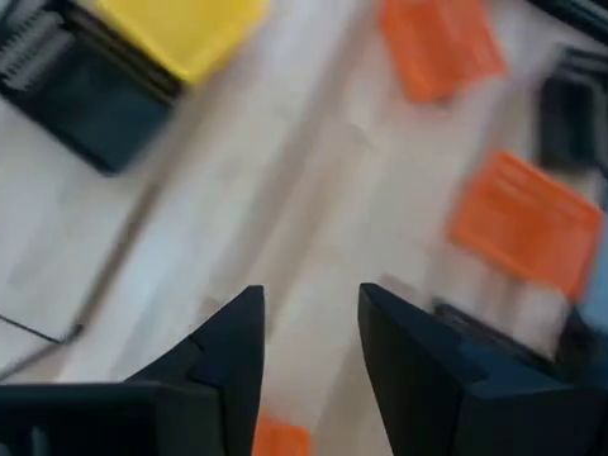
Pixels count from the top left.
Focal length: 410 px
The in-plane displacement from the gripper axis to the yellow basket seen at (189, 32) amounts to 0.10 m left and 0.11 m up.
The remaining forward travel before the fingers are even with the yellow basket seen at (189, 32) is 0.38 m.
